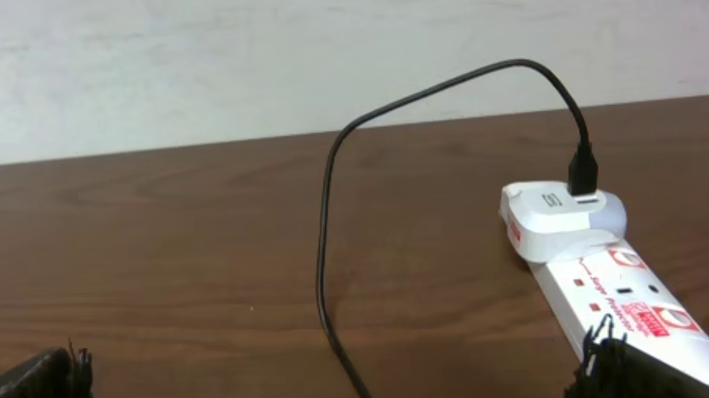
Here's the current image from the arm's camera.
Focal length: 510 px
What distance separates pixel [480, 214] from the camera?
The image puts pixel [480, 214] at a depth of 0.441 m.
For this image, is the socket strip located at [609, 281] less than 0.49 m away from the camera?
Yes.
Work out how far pixel [630, 239] is from the camera's viewpoint.
The range from the camera to pixel [630, 239] is 0.398 m.
closer one? pixel [256, 63] / pixel [427, 222]
Looking at pixel [256, 63] and pixel [427, 222], what sits nearer the lens is pixel [427, 222].
Which is nearer to us in this shot, pixel [701, 362] or pixel [514, 297]?
Depth-wise, of pixel [701, 362] and pixel [514, 297], the nearer is pixel [701, 362].
Compute the depth of pixel [135, 280] in camera coordinates.
Pixel [135, 280] is at a depth of 0.405 m.
What's the 3D distance pixel [427, 222] to the socket strip located at [609, 281]?
The 3D distance between pixel [427, 222] and the socket strip located at [609, 281] comes to 0.154 m.
